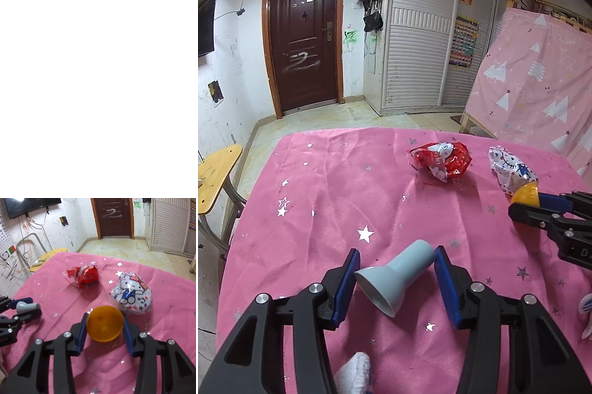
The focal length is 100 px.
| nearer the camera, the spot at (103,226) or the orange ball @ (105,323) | orange ball @ (105,323) |
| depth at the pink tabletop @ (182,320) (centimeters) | 10.3 |
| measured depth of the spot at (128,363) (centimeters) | 9.2 |
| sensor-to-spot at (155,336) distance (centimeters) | 10.4 |
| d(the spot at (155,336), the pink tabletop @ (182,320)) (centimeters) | 5.6 |
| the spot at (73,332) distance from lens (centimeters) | 8.4 |
